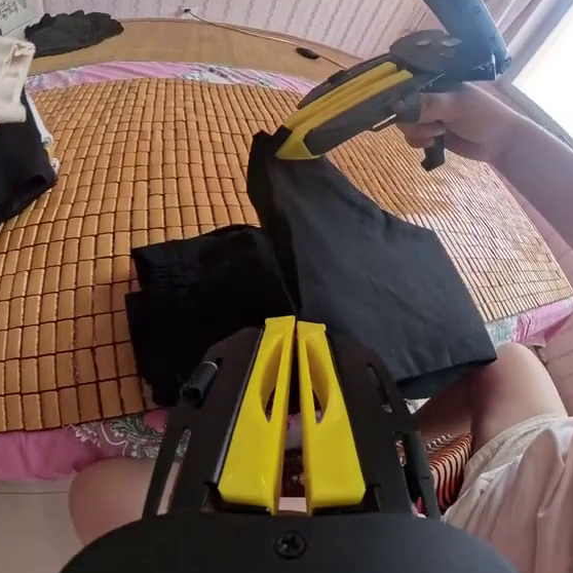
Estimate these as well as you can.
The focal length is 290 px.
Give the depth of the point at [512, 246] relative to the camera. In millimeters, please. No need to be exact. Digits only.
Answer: 863
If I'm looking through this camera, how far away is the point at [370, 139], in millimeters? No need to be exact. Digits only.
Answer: 893
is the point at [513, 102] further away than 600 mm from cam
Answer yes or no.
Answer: yes
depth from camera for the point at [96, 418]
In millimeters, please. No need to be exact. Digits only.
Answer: 275
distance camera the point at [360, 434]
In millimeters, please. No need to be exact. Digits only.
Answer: 69
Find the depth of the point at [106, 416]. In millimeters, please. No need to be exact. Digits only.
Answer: 280
